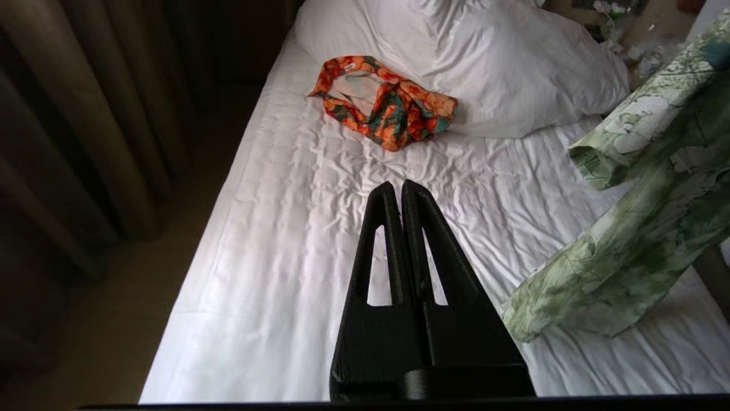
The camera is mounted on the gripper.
(1) Set the gripper width for the orange patterned garment: how wide is it? (Unit: millimetres) Digits only.
Solution: 204
(2) What is the depth value of the orange patterned garment? (Unit: millimetres) Digits only.
Solution: 1026
